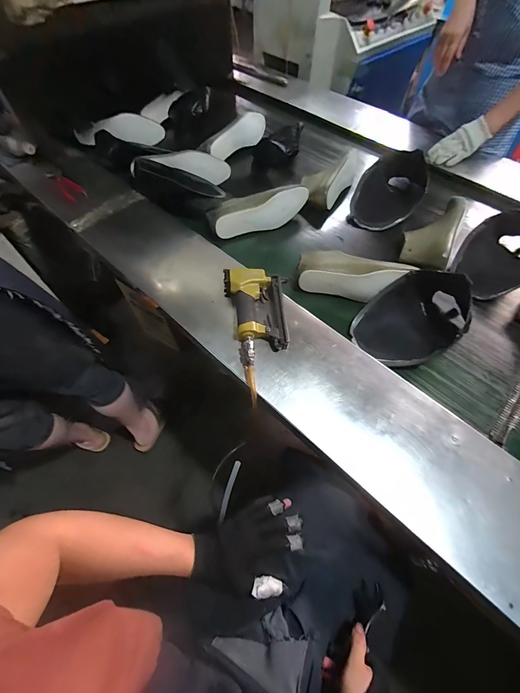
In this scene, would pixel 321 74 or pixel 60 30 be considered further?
pixel 321 74

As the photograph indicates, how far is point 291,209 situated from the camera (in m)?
0.82

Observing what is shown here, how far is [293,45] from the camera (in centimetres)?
134.5

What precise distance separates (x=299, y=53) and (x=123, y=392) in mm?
1648

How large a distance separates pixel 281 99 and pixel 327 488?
161.3 centimetres

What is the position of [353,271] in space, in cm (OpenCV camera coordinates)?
(21.4, -17.3, 68.2)

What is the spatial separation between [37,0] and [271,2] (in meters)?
1.20

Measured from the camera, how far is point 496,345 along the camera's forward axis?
674mm

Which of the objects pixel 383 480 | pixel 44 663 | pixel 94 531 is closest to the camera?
pixel 44 663

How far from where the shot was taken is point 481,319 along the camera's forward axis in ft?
2.25

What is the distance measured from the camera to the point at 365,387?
22.50 inches

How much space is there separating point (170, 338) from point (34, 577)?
1.03 metres

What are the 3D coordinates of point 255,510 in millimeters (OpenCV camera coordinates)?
(-7, 270, 491)

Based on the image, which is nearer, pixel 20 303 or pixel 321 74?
pixel 20 303

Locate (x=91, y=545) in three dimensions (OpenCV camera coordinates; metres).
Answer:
(-0.212, 0.250, 0.373)

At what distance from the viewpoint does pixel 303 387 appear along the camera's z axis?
0.58 meters

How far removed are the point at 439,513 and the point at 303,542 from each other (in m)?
0.22

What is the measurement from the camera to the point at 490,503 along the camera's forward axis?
483 mm

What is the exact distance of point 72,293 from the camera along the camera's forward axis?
1.22 m

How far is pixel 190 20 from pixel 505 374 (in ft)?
4.46

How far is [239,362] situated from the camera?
0.60 meters

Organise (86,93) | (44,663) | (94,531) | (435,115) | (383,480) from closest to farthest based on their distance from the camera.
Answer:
(44,663)
(94,531)
(383,480)
(86,93)
(435,115)

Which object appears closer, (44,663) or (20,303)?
(44,663)
